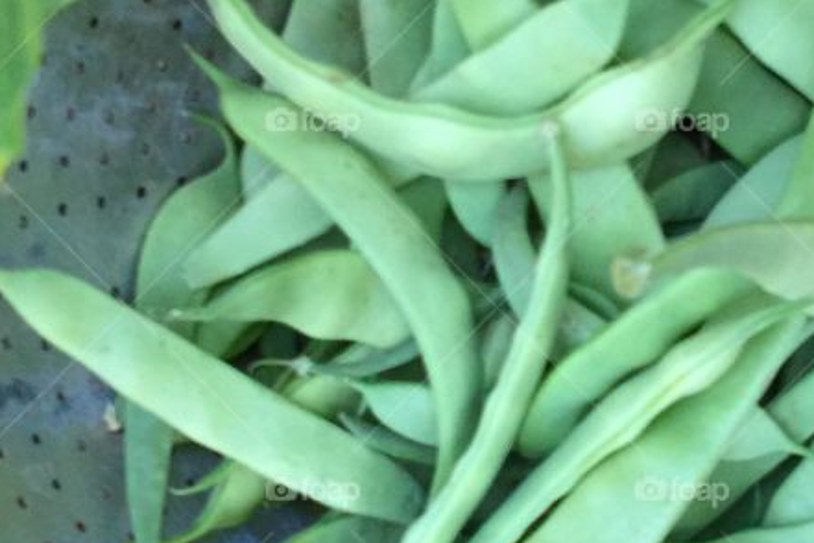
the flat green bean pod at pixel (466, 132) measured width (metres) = 0.014
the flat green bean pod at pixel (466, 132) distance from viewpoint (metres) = 0.666
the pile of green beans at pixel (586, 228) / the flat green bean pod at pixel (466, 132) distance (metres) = 0.039
